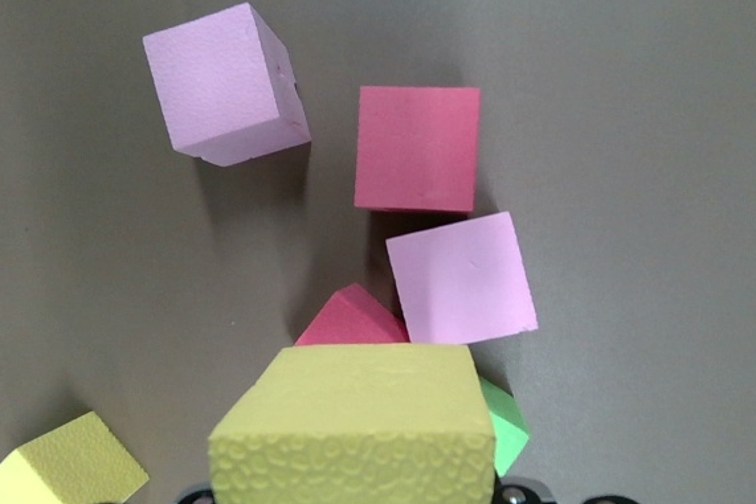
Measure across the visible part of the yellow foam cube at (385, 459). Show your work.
Real span: about 5.9 cm
Edges: (209, 459), (493, 459)
Span in pixels = 493 - 209 = 284 px
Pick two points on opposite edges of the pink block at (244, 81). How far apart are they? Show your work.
Real span: about 7.5 cm
Edges: (162, 106), (290, 68)
Span in pixels = sqrt((290 - 162)^2 + (106 - 68)^2) = 134 px
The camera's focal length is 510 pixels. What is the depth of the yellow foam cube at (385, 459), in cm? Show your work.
Depth = focal length * real span / span in pixels = 510 * 5.9 / 284 = 10.6 cm
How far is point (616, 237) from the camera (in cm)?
30.0
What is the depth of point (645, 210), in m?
0.298
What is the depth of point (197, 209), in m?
0.323
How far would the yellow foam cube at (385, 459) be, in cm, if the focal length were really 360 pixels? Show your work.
Depth = focal length * real span / span in pixels = 360 * 5.9 / 284 = 7.5 cm
